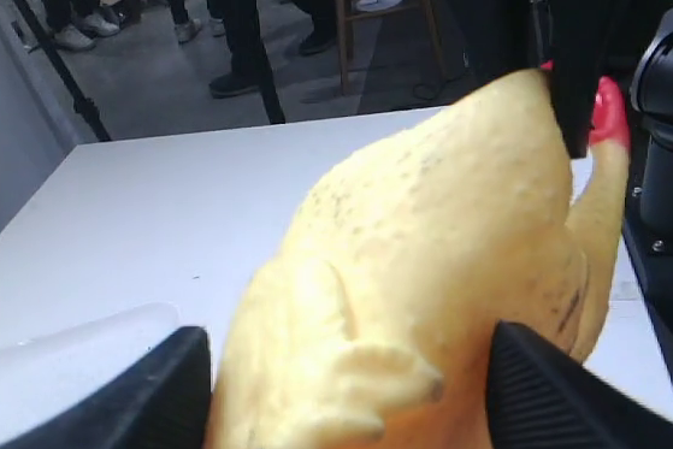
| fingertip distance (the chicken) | 2 cm. |
